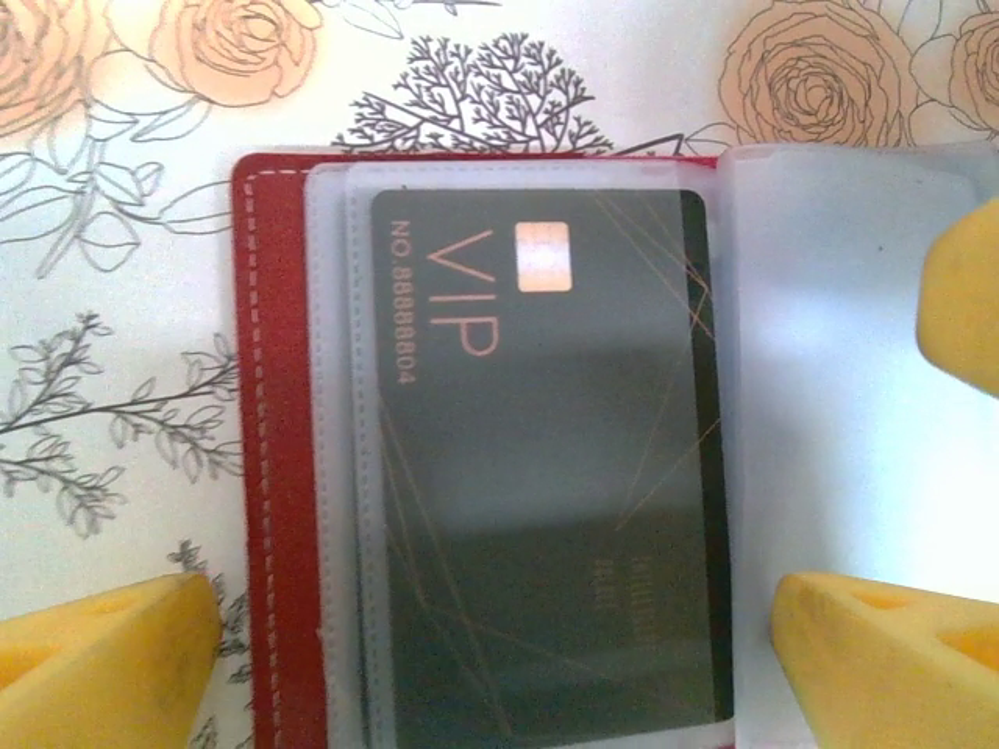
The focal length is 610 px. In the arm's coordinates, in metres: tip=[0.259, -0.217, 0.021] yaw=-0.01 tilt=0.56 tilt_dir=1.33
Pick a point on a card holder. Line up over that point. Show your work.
Card holder: at (519, 417)
Going straight down, the gripper lands at: (516, 597)
Offset right in the image ≈ 0.000 m
Offset up in the image ≈ 0.028 m
Image right, in the arm's axes = (cos(yaw), sin(yaw)) = (cos(-0.01), sin(-0.01)) = (1.000, -0.010)
Image up, in the arm's axes = (-sin(yaw), cos(yaw)) = (0.010, 1.000)
Move = offset right * image right + offset up * image up = 0.000 * (1.000, -0.010) + 0.028 * (0.010, 1.000) = (0.000, 0.028) m
New position = tip + move = (0.259, -0.217) + (0.000, 0.028) = (0.259, -0.189) m
Distance to move = sqrt(0.000^2 + 0.028^2) = 0.028 m
Lined up before moving (within 0.02 m)? 0.028 >= 0.02, so no
